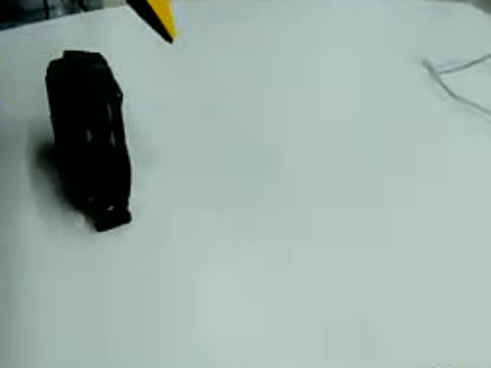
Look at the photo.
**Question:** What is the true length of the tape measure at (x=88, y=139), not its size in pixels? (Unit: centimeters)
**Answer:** 11 cm

